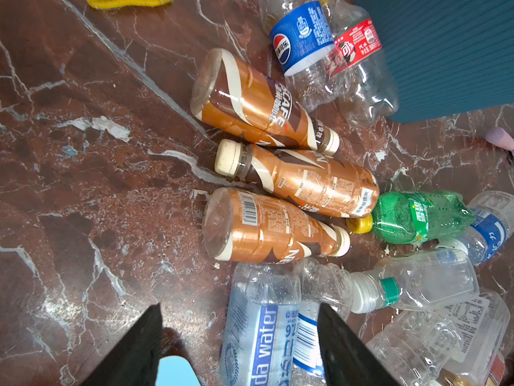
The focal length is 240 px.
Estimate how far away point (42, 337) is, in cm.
18.8
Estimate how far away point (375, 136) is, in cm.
33.6
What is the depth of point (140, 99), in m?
0.223
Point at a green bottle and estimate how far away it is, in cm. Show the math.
Pixel: (409, 217)
Endpoints: (410, 192), (411, 242)
Size in the image = sqrt((411 - 410)^2 + (242 - 192)^2) = 50 px
Actual size ≈ 5.6 cm
Depth = focal length * actual size / size in the image = 240 * 5.6 / 50 = 26.9 cm
